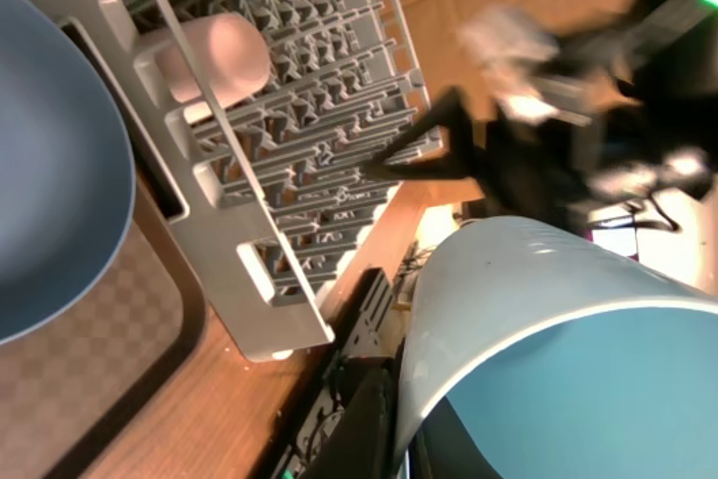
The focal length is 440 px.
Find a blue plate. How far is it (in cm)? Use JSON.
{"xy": [44, 161], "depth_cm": 28.3}
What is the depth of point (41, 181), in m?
0.280
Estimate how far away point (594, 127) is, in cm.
23.8
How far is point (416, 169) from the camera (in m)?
0.290
